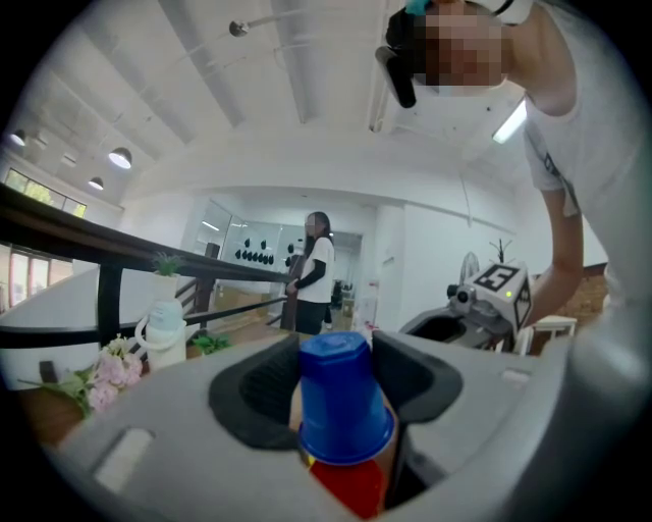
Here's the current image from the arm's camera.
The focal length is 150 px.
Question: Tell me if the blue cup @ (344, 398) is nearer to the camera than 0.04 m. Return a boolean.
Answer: false

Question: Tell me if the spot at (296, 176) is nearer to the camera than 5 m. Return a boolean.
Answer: true

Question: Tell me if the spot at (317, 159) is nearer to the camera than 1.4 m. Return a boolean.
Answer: false

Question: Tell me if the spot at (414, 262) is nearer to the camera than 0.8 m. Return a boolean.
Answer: false

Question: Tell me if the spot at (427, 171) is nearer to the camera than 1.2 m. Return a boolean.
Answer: false

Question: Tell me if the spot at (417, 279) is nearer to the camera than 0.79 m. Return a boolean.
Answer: false

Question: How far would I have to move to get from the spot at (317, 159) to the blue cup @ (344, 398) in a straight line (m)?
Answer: The distance of the spot at (317, 159) from the blue cup @ (344, 398) is about 2.47 m.

